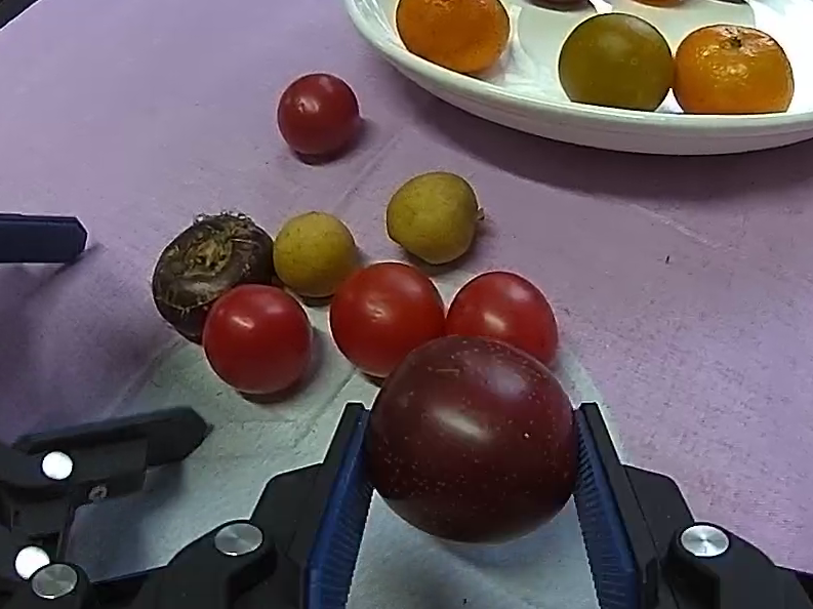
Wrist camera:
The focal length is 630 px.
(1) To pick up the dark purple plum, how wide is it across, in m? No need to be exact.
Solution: Somewhere near 0.04 metres.
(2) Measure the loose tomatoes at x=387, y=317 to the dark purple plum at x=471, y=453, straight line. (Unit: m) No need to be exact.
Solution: Somewhere around 0.06 metres.
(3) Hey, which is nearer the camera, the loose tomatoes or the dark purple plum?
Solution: The dark purple plum sits closer.
